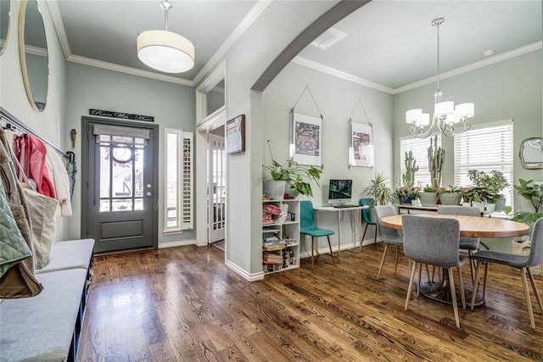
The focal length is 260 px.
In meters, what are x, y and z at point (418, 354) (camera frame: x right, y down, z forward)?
(0.98, 1.15, 1.73)

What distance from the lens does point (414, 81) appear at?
196 inches

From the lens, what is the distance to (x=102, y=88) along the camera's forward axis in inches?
161

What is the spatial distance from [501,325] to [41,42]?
4.57m

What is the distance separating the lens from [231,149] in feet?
11.1

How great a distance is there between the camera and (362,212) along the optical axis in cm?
468

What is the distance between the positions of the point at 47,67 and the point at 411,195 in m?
5.30

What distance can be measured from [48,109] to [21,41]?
1.09 metres

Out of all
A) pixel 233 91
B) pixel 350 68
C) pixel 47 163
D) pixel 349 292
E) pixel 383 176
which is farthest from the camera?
pixel 383 176

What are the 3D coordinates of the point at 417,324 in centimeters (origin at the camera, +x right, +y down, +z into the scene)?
(118, 116, 211)

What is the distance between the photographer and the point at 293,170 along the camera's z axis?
394 centimetres

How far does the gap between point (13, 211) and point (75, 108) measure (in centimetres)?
378

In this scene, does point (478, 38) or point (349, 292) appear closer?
point (349, 292)

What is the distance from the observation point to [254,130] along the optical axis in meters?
3.08

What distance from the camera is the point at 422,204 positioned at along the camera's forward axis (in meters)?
4.48

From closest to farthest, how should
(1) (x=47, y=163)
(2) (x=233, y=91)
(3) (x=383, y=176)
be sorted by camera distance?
1. (1) (x=47, y=163)
2. (2) (x=233, y=91)
3. (3) (x=383, y=176)

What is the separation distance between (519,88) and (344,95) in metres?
2.50

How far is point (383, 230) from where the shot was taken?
10.6 feet

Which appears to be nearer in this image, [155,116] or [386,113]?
[155,116]

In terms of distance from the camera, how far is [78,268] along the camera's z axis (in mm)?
2008

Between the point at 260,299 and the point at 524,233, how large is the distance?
7.60 feet

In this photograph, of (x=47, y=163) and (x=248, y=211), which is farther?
(x=248, y=211)

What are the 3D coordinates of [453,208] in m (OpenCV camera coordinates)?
(2.30, 0.35, 3.30)
